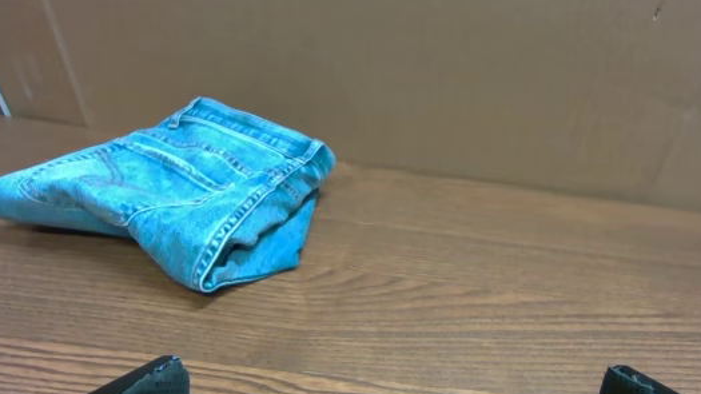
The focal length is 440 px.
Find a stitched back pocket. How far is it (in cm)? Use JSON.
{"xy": [120, 179], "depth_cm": 37.0}
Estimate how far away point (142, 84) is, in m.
0.56
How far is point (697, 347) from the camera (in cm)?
37.5
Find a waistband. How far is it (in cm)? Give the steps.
Location: (290, 142)
Endpoints: (181, 110), (312, 142)
Apparent size = √((312 − 181)² + (142 − 110)²) = 135 px
Real size ≈ 15.1 cm
Distance = focal length × real size ÷ apparent size = 440 × 15.1 ÷ 135 = 49.2 cm
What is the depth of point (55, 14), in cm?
51.8
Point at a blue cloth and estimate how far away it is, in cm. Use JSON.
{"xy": [200, 186], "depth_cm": 39.9}
